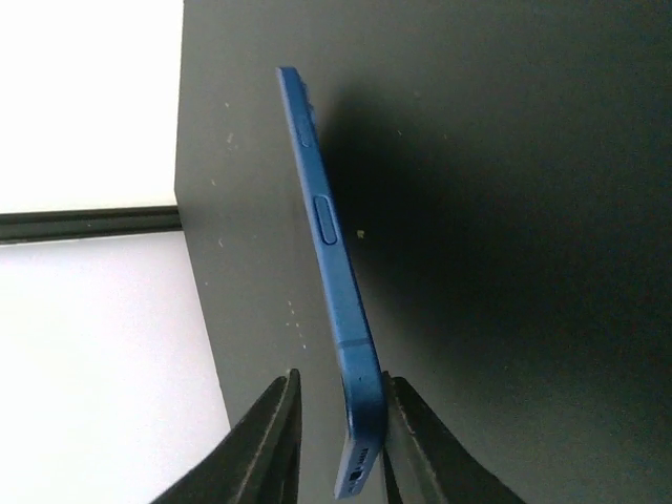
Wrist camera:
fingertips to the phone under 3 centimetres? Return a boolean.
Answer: True
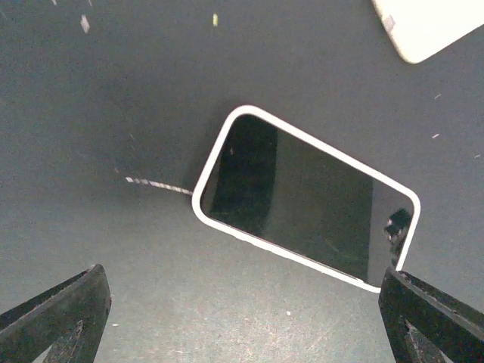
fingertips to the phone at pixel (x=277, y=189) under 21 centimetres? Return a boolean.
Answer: True
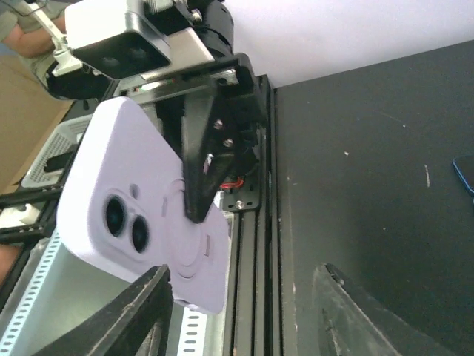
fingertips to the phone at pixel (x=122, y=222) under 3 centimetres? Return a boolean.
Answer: False
